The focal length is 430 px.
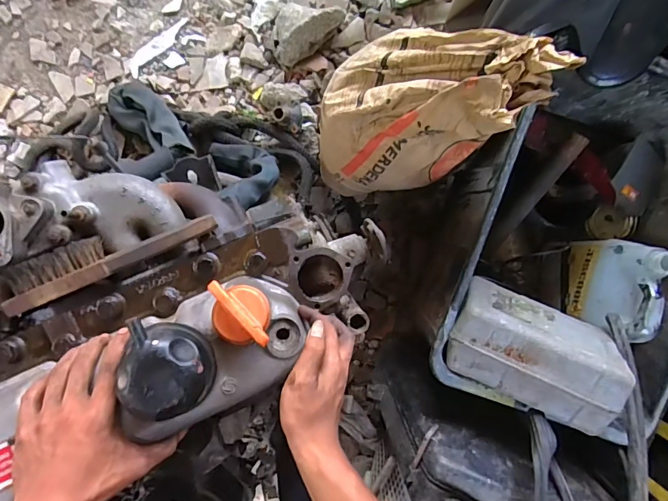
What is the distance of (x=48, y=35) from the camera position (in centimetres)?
88.6

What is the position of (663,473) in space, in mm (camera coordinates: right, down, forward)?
(554, 375, 718)

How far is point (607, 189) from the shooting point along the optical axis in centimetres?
72.0

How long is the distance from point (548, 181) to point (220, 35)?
2.401 feet

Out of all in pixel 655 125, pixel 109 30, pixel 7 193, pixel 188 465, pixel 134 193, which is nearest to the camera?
pixel 7 193

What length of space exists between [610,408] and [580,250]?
322 millimetres

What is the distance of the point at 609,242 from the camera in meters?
0.766

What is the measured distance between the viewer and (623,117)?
78.5 cm

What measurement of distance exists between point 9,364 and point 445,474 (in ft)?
1.933

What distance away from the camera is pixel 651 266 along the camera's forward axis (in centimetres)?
69.2

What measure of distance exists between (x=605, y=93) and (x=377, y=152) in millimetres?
397

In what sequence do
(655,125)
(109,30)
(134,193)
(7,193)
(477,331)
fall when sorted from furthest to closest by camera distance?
(109,30) > (655,125) > (477,331) > (134,193) > (7,193)

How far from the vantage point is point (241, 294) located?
390 millimetres

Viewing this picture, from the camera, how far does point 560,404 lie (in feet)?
2.107

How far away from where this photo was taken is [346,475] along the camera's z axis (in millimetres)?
380

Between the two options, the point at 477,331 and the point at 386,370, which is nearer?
the point at 477,331

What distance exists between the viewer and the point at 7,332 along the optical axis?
45.1cm

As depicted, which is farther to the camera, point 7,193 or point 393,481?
point 393,481

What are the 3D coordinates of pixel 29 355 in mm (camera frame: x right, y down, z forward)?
(-324, 112, 454)

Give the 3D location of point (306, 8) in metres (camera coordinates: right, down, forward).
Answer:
(-0.058, -0.505, 0.893)

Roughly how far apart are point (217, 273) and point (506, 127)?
1.278 feet

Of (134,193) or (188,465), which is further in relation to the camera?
(188,465)

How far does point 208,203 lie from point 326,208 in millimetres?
466
